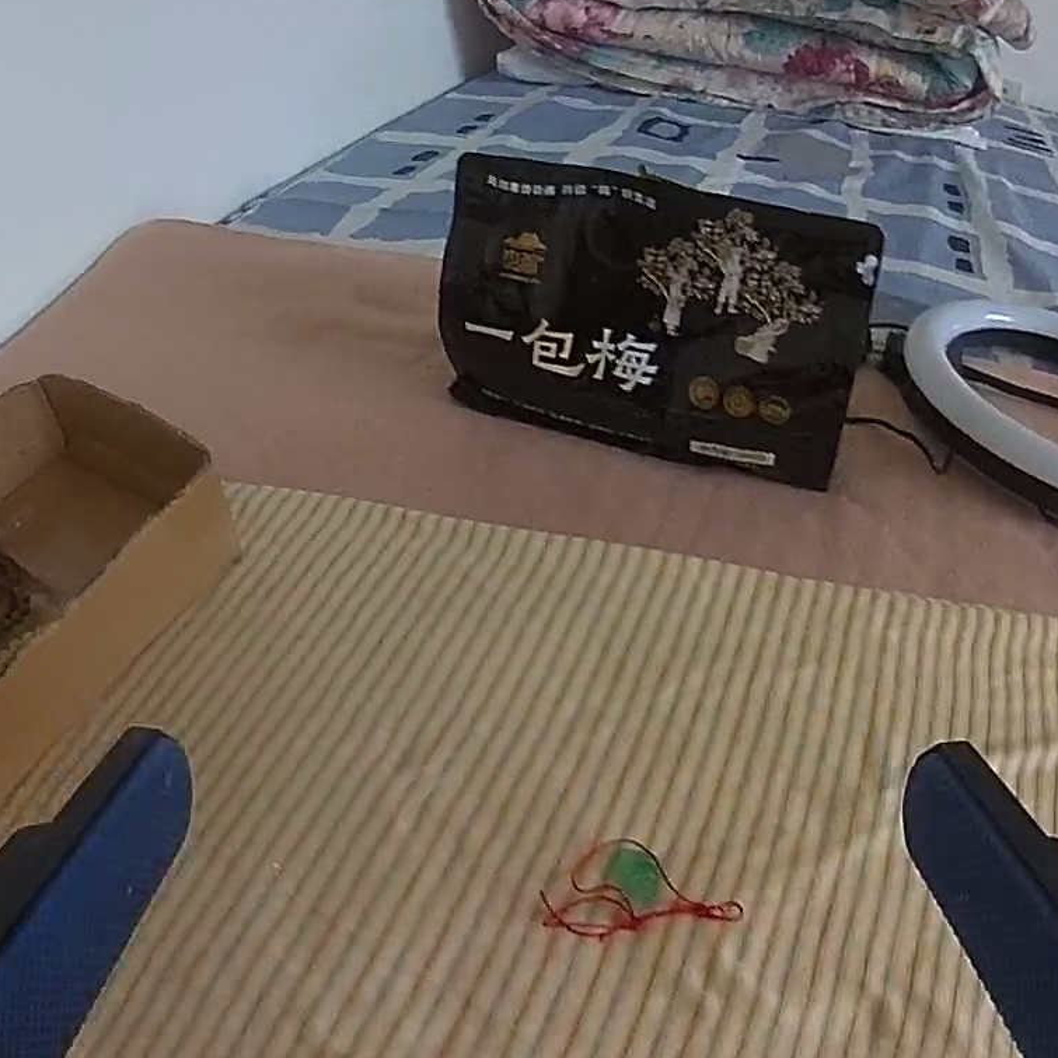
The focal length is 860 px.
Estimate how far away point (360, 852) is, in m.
0.30
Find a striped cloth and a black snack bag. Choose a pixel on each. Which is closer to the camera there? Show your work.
Striped cloth: at (411, 709), depth: about 35.5 cm
Black snack bag: at (638, 311), depth: about 45.4 cm
Compare the depths: 35.5 < 45.4
Closer: striped cloth
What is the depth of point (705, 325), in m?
0.44
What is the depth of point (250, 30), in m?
0.77
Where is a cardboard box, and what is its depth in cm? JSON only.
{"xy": [93, 493], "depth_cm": 44.6}
